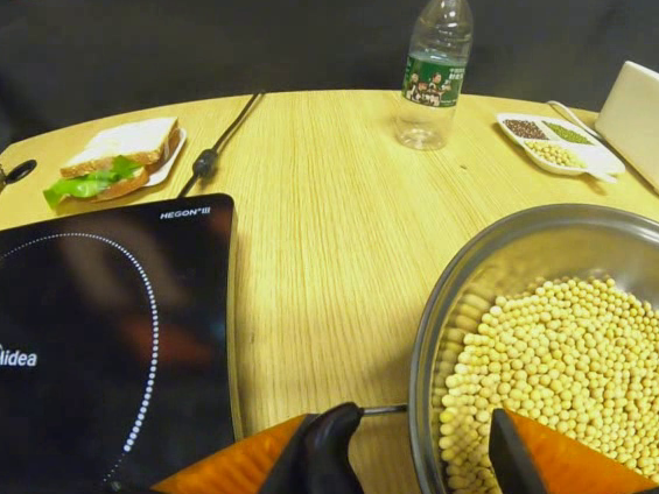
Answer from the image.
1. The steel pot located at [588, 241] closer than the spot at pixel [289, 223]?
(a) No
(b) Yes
b
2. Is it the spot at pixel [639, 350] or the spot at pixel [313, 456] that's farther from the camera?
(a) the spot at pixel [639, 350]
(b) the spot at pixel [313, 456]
a
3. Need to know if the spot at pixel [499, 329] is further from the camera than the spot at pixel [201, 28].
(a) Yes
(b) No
b
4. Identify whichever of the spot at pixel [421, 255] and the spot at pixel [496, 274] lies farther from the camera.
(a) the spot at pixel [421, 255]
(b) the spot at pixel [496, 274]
a
